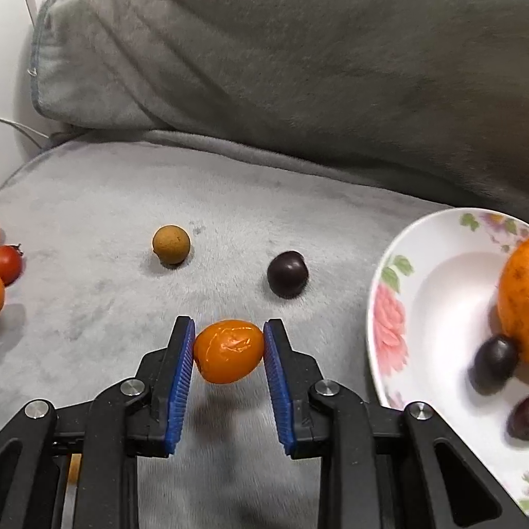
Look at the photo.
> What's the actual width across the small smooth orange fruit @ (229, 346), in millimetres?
26 mm
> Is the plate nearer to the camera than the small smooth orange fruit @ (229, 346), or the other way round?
the small smooth orange fruit
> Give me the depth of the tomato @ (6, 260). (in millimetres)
213 mm
